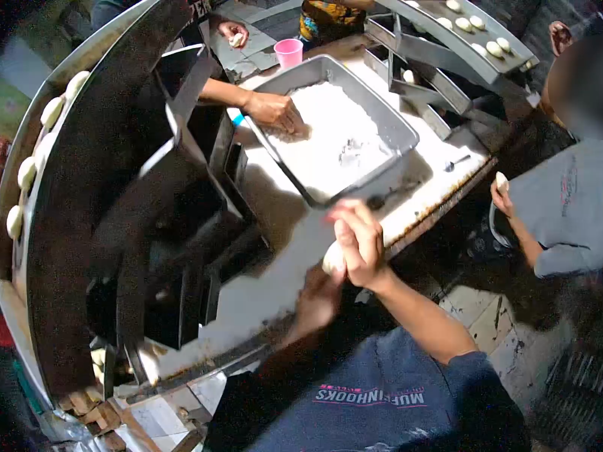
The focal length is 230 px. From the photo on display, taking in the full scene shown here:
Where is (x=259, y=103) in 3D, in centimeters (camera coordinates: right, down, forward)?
(-9.9, -27.9, 47.3)

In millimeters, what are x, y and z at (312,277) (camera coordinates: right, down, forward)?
(14, 72, 314)

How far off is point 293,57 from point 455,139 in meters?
0.555

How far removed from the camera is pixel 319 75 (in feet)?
1.993

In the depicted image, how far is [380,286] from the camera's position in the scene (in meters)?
0.311

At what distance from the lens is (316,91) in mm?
596

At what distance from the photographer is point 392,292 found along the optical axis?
0.312 metres

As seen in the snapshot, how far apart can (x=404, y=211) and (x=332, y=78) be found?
44.1 centimetres

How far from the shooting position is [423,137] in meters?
0.595

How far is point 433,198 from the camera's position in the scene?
21.79 inches

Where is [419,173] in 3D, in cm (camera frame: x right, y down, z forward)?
(32.7, -14.5, 57.0)

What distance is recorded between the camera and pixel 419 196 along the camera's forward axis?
0.562m

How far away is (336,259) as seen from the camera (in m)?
0.297

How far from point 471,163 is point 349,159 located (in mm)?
397

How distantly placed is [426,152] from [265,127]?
462 millimetres

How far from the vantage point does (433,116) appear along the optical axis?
56.9 cm
